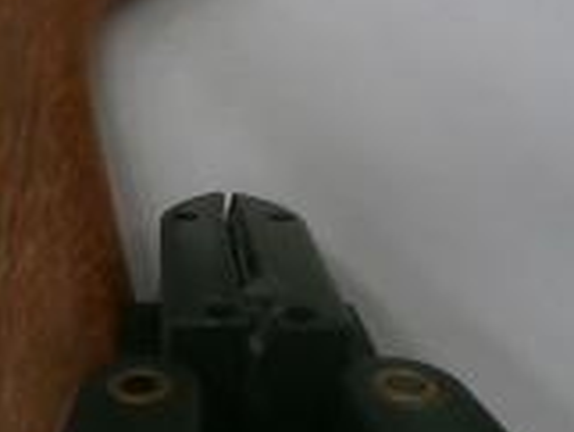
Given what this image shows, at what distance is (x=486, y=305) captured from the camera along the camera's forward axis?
12.1 cm

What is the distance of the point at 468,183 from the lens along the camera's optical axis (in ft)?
0.417

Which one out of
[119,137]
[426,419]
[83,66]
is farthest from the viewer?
[119,137]

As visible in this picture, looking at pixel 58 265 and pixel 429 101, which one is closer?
pixel 58 265

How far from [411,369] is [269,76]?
6.6 centimetres

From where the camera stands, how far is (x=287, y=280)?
8.1 cm

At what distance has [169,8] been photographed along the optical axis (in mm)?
129

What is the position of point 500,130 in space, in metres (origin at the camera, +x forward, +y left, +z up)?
(0.131, -0.033, 0.014)

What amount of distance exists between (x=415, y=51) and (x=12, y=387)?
0.086 metres

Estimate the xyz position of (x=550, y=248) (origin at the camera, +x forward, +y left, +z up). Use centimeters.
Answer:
(12.6, -3.9, -0.5)

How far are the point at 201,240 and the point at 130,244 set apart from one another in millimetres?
23

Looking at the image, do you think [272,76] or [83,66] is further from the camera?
[272,76]

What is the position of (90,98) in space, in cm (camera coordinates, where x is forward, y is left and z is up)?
(9.4, 2.4, 1.5)

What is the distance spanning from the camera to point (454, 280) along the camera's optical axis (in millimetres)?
121

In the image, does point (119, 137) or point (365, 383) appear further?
point (119, 137)

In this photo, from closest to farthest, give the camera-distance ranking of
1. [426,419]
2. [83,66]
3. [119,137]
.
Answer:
[426,419]
[83,66]
[119,137]

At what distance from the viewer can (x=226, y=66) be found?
0.127 metres

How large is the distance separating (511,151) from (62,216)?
0.075 metres

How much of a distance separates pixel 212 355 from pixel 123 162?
0.174ft

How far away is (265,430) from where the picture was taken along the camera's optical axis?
76 millimetres

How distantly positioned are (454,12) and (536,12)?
0.045ft

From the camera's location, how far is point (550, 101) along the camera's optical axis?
0.134 m

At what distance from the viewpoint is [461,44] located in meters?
0.135
